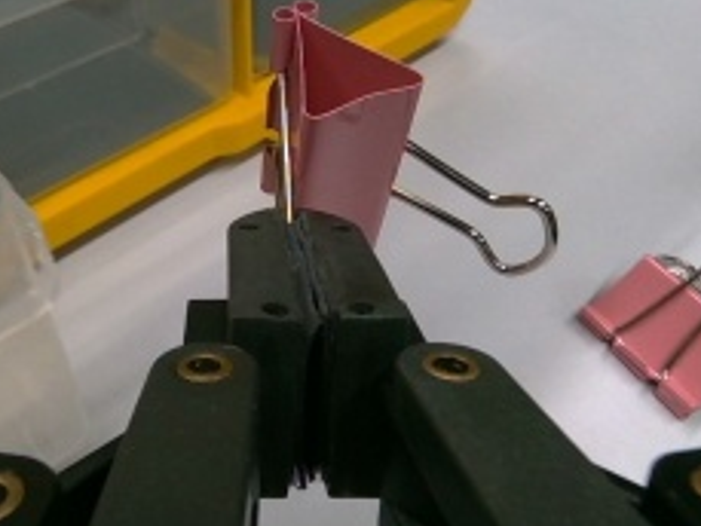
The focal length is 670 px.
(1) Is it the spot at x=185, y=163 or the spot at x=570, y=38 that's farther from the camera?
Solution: spot at x=570, y=38
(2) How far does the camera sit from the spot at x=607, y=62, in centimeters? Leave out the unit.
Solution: 34.1
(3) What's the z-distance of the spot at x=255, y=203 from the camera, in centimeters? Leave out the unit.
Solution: 25.4
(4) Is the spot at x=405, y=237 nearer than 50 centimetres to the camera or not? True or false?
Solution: true
